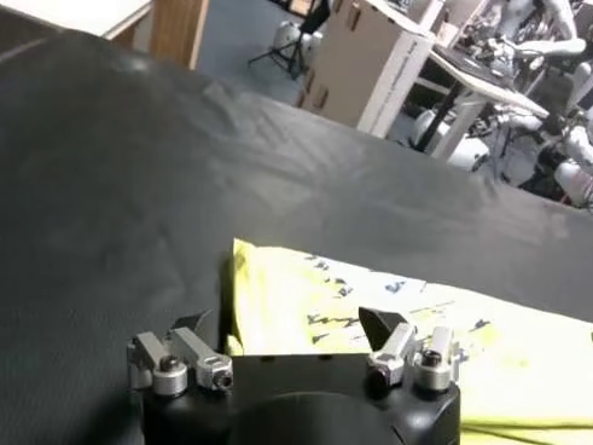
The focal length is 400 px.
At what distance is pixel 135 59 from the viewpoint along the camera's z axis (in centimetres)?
51.8

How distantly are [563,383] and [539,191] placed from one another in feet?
7.186

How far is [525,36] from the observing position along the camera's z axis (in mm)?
2657

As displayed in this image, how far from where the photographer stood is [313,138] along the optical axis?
1.781ft

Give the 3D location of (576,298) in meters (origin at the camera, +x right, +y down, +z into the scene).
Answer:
(0.329, 0.089, 0.485)

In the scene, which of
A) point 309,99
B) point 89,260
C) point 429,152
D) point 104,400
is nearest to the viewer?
point 104,400

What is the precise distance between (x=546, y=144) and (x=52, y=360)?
2414 millimetres

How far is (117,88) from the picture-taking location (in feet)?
1.451

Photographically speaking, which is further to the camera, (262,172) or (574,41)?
(574,41)

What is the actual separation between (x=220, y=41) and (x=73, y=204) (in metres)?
3.417

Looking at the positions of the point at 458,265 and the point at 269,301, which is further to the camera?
the point at 458,265

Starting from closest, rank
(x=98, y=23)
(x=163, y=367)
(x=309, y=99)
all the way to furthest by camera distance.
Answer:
(x=163, y=367) < (x=98, y=23) < (x=309, y=99)

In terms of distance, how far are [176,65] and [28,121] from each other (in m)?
0.264

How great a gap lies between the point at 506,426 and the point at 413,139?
2.935 metres

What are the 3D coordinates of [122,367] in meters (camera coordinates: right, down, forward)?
(-0.095, 0.079, 0.209)

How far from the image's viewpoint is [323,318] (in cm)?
28.8

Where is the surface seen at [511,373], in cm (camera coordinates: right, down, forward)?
(16.8, 11.8, 31.9)

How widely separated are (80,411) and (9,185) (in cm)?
18.0

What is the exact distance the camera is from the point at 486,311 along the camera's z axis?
0.377 meters

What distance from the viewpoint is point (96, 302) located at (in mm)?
232

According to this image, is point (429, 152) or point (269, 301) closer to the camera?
point (269, 301)

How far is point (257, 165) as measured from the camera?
43.5cm

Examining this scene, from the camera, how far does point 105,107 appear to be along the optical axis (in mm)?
405
